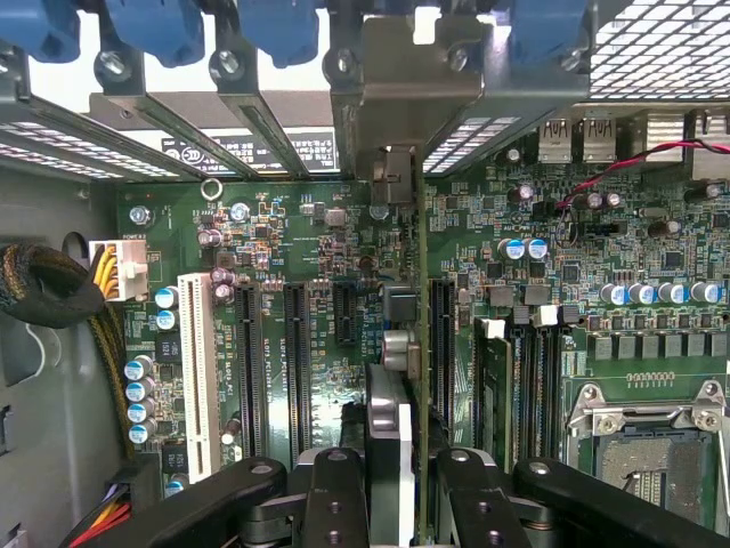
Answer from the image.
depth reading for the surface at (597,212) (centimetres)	19.0
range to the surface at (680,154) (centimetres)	16.4
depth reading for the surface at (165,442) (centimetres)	19.2
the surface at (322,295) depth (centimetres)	19.2
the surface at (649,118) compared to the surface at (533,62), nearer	surface at (533,62)
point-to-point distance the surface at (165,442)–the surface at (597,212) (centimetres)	21.0
